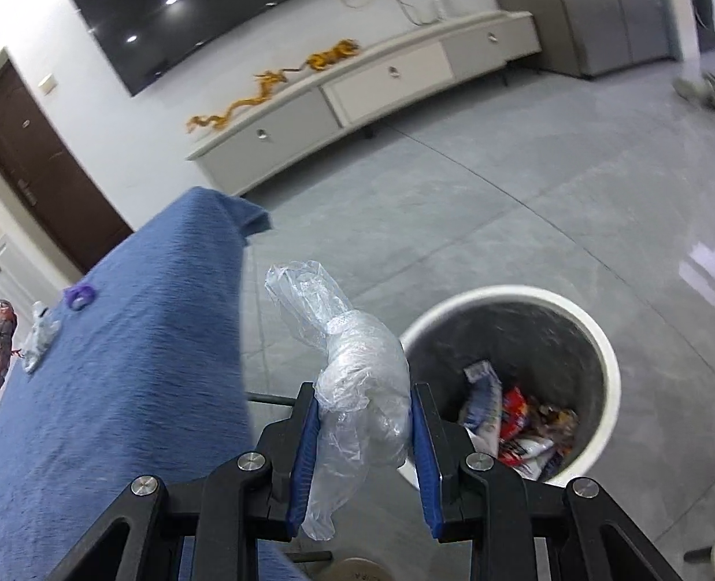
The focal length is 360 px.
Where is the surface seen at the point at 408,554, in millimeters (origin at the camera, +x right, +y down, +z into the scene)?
(78, 405, 437)

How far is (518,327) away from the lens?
393mm

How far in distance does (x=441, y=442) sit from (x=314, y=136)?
1567mm

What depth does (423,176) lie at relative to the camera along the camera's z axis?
117.2cm

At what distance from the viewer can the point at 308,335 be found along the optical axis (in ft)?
0.44

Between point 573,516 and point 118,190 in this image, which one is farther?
point 118,190

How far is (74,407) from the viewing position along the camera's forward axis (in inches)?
9.37

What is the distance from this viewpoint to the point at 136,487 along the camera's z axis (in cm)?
6.1

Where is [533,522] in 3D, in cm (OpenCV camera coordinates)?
(3.9, 5.1, 5.9)

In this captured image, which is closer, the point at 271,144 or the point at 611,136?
the point at 611,136

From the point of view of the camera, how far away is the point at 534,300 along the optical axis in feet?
1.19

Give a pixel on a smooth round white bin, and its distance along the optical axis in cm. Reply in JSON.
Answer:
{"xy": [604, 366], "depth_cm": 27.2}

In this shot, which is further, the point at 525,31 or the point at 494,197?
the point at 525,31

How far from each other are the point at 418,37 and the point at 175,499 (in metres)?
1.72

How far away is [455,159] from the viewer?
1170mm

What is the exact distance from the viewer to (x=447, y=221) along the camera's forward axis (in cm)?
95.1

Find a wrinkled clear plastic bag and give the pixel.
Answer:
[358, 384]

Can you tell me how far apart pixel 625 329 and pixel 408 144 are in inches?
45.45
